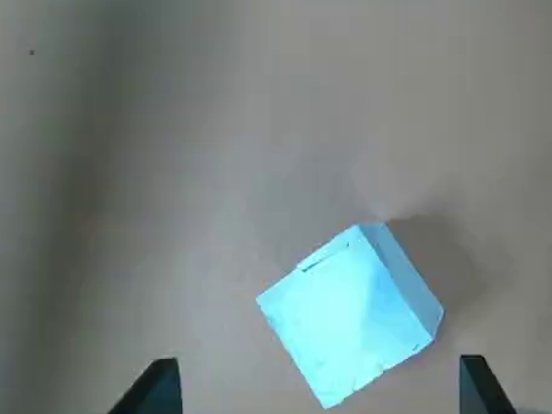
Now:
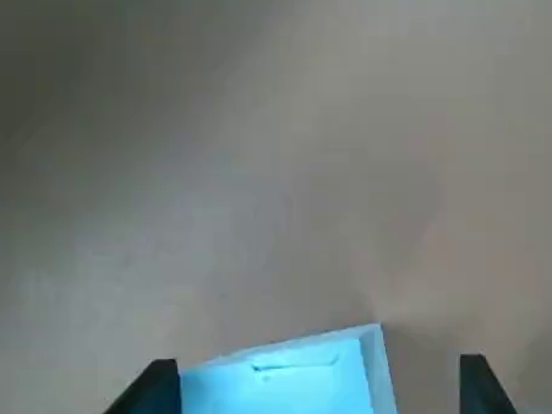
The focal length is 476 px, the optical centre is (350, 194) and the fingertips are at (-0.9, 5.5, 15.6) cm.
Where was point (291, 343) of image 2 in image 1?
[318, 252]
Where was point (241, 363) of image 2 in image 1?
[294, 271]
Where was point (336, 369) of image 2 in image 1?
[351, 251]
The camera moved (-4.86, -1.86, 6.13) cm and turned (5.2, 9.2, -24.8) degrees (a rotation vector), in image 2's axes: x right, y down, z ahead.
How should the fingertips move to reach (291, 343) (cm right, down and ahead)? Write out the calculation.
In image 1: (318, 252)
Lens distortion: small
With the camera's turn undone = (318, 252) rotated by (-5.2, -9.2, 24.8) degrees = (209, 261)
Shift in x = 209 - 291 = -82 px
Pixels from centre = 209 - 350 = -141 px
Depth = (focal length * move right - pixels from centre * move ahead) / shift = (476 * (-4.86) - (-141) * 6.13) / (-82) = (-2313.36 - (-864.33)) / (-82) = -1449.03 / (-82) = 17.7 cm
Right of the camera = (x - centre x) * depth / focal length = (291 - 350) * 17.7 / 476 = -2.2 cm
Down from the camera = (y - centre y) * depth / focal length = (343 - 194) * 17.7 / 476 = 5.5 cm
Offset = (right, down, depth) - fingertips = (-2.2, 5.5, 17.7) - (-0.9, 5.5, 15.6) = (-1.3, 0.0, 2.1) cm
Is that point where the fingertips would close? no
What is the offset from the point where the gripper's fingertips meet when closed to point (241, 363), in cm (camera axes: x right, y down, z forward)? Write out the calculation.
In image 1: (294, 271)
Lens distortion: small
With the camera's turn undone = (294, 271) rotated by (-5.2, -9.2, 24.8) degrees = (176, 269)
Shift in y = 269 - 363 = -94 px
Pixels from centre = 269 - 194 = 75 px
Depth = (focal length * move down - pixels from centre * move ahead) / shift = (476 * (-1.86) - 75 * 6.13) / (-94) = (-885.36 - 459.75) / (-94) = -1345.11 / (-94) = 14.3 cm
Right of the camera = (x - centre x) * depth / focal length = (241 - 350) * 14.3 / 476 = -3.3 cm
Down from the camera = (y - centre y) * depth / focal length = (363 - 194) * 14.3 / 476 = 5.1 cm
Offset = (right, down, depth) - fingertips = (-3.3, 5.1, 14.3) - (-0.9, 5.5, 15.6) = (-2.4, -0.4, -1.3) cm
Is that point where the fingertips would close? maybe
